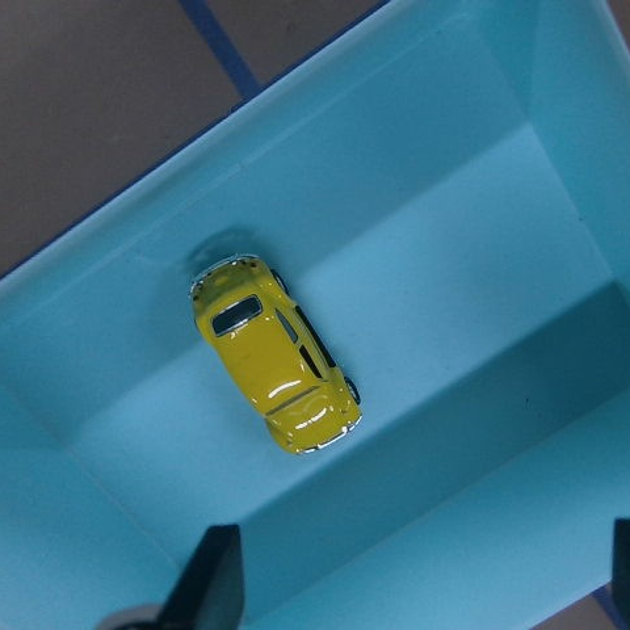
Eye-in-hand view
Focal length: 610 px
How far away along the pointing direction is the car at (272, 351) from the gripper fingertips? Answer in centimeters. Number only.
11.7
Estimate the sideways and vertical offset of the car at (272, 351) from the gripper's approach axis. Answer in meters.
0.060 to the left; 0.032 up
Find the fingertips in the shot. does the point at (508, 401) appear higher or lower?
higher
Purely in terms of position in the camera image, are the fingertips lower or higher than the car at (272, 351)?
lower
